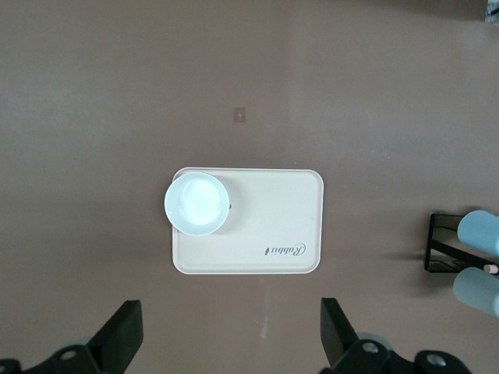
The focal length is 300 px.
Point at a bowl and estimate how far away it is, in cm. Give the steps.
Pixel: (196, 203)
Endpoints: (164, 204), (229, 204)
Apparent size = 229 - 164 = 65 px
Real size ≈ 11.9 cm
Depth = focal length · real size / apparent size = 300 · 11.9 / 65 = 54.9 cm
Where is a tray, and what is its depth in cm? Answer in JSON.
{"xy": [273, 226], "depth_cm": 63.0}
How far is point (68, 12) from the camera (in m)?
0.56
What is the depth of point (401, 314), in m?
0.68
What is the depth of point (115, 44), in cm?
56.9
